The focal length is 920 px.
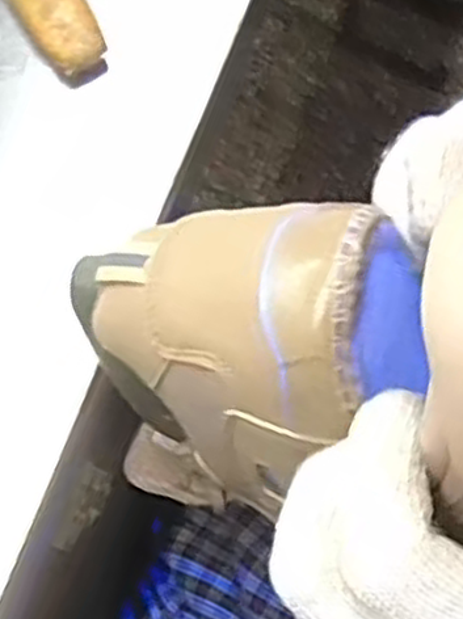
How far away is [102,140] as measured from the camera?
38.5 cm

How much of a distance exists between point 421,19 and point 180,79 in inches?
37.99

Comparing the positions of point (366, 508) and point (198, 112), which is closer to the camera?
point (366, 508)

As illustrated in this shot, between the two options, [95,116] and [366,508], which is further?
[95,116]

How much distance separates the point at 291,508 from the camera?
26.8cm

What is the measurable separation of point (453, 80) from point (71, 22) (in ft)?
3.13

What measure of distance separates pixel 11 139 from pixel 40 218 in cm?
3.8

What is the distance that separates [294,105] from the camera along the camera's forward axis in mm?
1206

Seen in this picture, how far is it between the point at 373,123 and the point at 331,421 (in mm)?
993

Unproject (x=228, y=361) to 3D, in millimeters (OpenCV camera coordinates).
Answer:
(-1, 15, 278)

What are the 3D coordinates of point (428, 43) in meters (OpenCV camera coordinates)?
(0.274, -0.371, 1.254)

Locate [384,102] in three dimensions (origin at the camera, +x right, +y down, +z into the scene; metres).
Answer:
(0.208, -0.282, 1.227)

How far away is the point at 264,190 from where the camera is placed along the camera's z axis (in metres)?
1.17

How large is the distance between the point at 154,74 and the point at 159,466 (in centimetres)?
17.1

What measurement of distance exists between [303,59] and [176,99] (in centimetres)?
87.0

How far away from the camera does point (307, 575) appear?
0.832 feet

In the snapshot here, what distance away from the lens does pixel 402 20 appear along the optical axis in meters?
1.26

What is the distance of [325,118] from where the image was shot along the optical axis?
3.964 feet

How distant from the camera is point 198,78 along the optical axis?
400mm

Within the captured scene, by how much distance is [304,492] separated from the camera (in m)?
0.27
